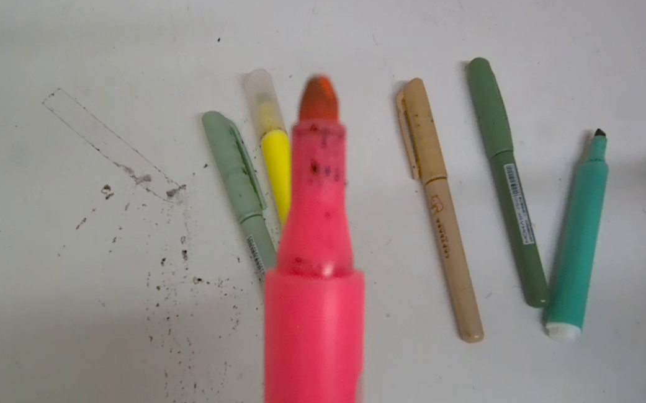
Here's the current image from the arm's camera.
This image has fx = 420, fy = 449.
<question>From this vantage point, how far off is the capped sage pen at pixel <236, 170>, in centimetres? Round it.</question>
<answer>about 21 cm</answer>
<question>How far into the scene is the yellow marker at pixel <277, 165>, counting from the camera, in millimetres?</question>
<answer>about 214 mm</answer>
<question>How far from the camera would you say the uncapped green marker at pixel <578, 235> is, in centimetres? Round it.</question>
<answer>about 22 cm</answer>
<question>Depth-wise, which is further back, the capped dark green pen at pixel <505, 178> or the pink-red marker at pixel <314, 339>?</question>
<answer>the capped dark green pen</answer>
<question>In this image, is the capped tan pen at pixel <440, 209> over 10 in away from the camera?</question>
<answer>no</answer>
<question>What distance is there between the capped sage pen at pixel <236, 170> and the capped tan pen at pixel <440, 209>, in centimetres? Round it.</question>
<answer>about 11 cm</answer>
